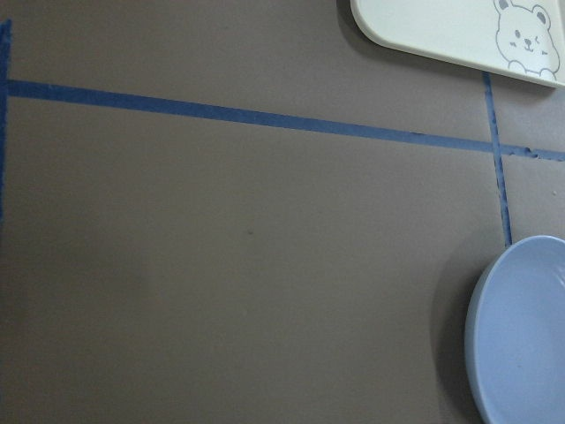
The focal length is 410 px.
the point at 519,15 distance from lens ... 427 mm
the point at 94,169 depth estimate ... 242 mm
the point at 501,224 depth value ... 374 mm
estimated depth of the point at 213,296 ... 259 mm
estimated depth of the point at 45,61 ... 240 mm
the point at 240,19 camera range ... 297 mm
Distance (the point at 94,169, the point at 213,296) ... 104 mm
